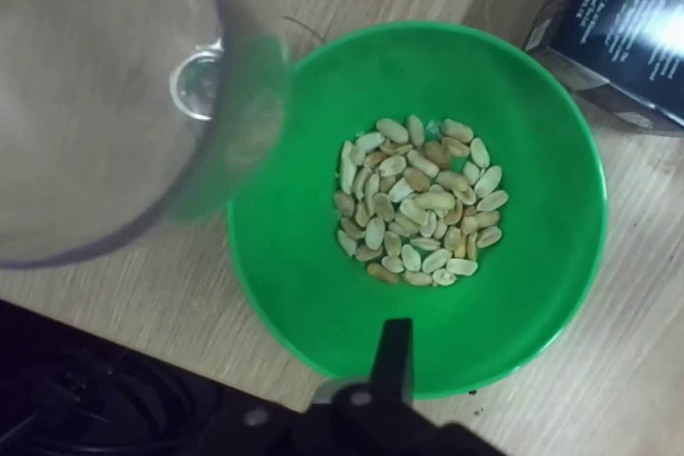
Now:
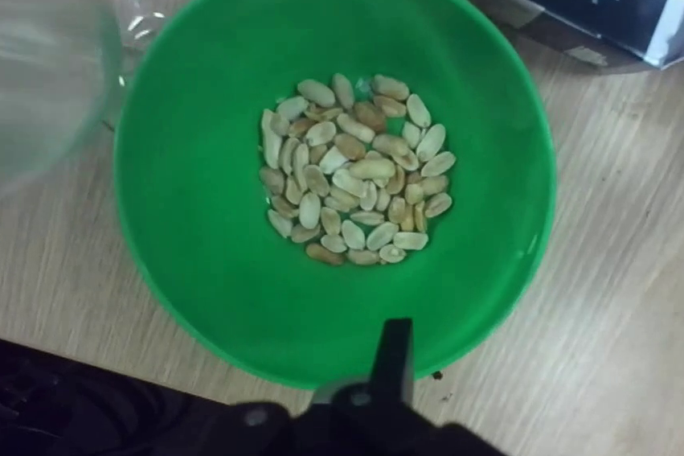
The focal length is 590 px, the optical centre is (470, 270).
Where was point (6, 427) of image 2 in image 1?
[66, 411]
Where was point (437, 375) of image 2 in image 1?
[473, 392]
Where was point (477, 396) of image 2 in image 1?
[505, 412]
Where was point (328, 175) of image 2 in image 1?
[395, 203]
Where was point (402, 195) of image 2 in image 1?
[458, 225]
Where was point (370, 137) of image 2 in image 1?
[435, 172]
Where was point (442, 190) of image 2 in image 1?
[494, 223]
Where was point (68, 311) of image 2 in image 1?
[143, 308]
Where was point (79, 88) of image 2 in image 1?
[182, 109]
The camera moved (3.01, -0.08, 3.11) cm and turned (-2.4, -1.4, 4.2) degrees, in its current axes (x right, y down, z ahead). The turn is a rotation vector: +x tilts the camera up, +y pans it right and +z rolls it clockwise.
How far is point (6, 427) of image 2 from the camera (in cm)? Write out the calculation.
Match in image 1: (66, 411)
Lens distortion: small
Corrected for the turn = (66, 411) rotated by (2.4, 1.4, -4.2) degrees = (101, 411)
Shift in x = 101 - 6 = 95 px
Pixels from centre = 101 - 470 = -369 px
Depth = (focal length · move right - pixels from centre · move ahead) / shift = (590 · 3.01 - (-369) · 3.11) / 95 = (1775.9 - (-1147.59)) / 95 = 2923.49 / 95 = 30.8 cm
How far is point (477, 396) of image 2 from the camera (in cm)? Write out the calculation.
Match in image 1: (505, 412)
Lens distortion: small
Corrected for the turn = (505, 412) rotated by (2.4, 1.4, -4.2) degrees = (528, 383)
Shift in x = 528 - 477 = 51 px
Pixels from centre = 528 - 470 = 58 px
Depth = (focal length · move right - pixels from centre · move ahead) / shift = (590 · 3.01 - 58 · 3.11) / 51 = (1775.9 - 180.38) / 51 = 1595.52 / 51 = 31.3 cm
